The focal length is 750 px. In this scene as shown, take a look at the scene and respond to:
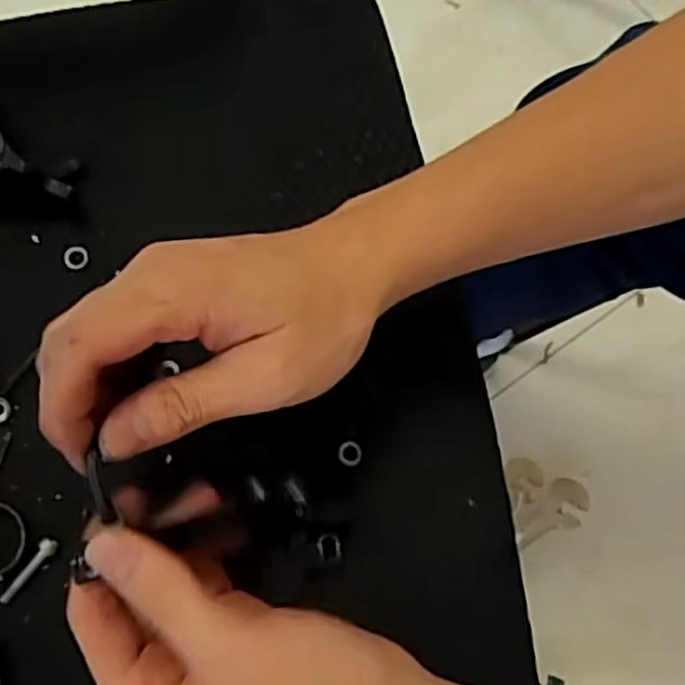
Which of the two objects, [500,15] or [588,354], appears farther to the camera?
[500,15]

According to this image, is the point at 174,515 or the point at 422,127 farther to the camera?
the point at 422,127

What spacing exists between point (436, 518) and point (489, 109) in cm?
92.6

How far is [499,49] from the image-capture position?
1080 millimetres

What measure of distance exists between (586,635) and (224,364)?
682 mm

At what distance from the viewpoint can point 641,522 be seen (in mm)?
856

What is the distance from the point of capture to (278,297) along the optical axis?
24.3cm

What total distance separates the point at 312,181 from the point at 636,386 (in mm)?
613

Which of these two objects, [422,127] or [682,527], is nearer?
[682,527]

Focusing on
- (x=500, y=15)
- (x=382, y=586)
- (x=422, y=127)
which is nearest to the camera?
(x=382, y=586)

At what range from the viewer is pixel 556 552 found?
0.832m

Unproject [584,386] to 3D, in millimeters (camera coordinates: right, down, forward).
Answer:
(268, 50, 886)

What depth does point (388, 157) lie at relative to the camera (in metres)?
0.408

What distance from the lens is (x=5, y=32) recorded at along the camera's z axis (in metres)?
0.400

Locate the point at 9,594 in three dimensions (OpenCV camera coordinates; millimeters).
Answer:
(-150, 113, 321)

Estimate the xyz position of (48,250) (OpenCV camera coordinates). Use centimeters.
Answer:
(-15.2, -4.7, 36.8)

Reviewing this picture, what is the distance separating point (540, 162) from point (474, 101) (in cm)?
90.7

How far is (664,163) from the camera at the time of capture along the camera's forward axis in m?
0.297

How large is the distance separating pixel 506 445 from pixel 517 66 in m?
0.565

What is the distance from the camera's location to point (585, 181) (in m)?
0.297

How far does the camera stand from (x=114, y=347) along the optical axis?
21.9 cm

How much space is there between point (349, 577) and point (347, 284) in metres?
0.144

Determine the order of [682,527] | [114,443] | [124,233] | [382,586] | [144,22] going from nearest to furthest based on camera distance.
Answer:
[114,443], [382,586], [124,233], [144,22], [682,527]
